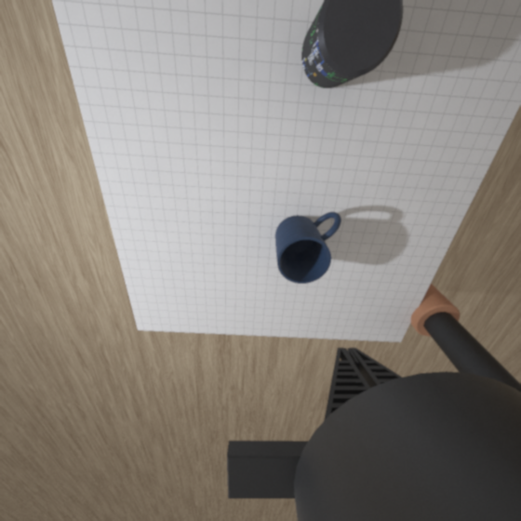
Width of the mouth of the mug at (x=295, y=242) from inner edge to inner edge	71 mm
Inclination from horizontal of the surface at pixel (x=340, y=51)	0°
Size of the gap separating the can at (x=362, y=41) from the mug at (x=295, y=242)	157 mm
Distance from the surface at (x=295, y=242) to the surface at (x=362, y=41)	275 mm
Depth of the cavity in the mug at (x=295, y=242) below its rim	91 mm
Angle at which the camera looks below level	60°
